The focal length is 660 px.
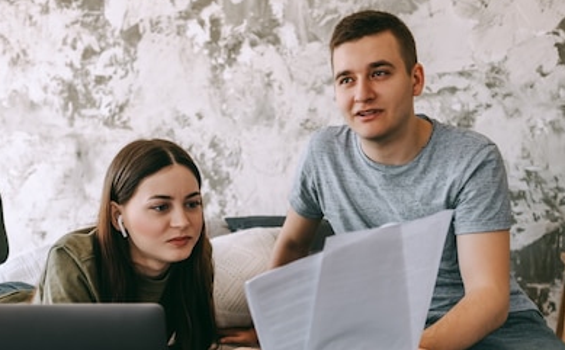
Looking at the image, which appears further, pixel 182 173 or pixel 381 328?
pixel 182 173

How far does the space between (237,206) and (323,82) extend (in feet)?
1.80

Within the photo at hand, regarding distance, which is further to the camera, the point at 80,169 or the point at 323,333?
the point at 80,169

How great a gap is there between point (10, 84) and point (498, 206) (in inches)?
83.8

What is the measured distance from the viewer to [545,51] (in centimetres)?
211

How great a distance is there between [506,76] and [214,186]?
1085 millimetres

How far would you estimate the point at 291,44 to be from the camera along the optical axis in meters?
2.36

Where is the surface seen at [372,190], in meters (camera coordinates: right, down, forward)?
(0.20, 0.04, 1.47)

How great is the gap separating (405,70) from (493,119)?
825mm

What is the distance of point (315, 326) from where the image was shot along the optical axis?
768 millimetres

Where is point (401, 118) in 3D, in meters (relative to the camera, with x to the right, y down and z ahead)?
(0.25, -0.12, 1.41)

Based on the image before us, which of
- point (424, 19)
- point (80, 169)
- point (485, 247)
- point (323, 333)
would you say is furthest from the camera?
point (80, 169)

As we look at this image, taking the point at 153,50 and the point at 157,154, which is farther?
the point at 153,50

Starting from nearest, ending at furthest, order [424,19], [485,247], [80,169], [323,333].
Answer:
[323,333]
[485,247]
[424,19]
[80,169]

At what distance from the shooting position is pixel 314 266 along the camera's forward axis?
0.73 m

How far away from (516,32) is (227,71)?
100cm

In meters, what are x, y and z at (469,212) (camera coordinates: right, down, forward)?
(0.37, 0.08, 1.31)

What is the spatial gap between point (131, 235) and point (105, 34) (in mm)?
1492

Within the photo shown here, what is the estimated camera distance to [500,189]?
4.34 ft

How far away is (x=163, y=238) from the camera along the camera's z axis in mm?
1271

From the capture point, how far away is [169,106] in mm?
2514

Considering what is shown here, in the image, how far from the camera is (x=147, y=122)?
2.54 meters

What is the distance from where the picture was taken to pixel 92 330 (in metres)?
0.73
